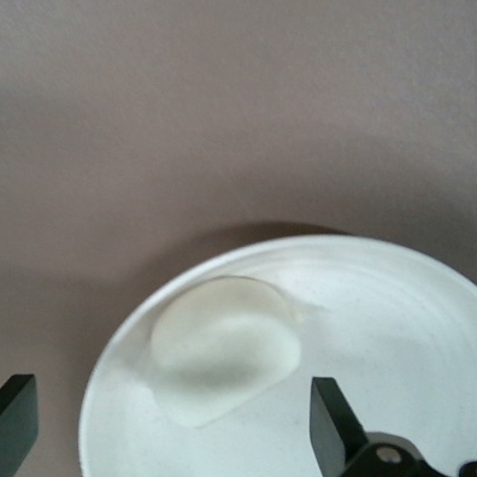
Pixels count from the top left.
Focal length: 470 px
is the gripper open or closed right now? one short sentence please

the gripper is open.

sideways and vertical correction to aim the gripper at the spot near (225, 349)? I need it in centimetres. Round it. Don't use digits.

right two centimetres, then up one centimetre

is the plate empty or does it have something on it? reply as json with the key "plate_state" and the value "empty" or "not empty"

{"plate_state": "not empty"}

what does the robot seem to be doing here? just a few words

handling a pale, rounded item on a plate

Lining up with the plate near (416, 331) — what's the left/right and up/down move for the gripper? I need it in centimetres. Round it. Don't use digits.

right eleven centimetres, then up one centimetre

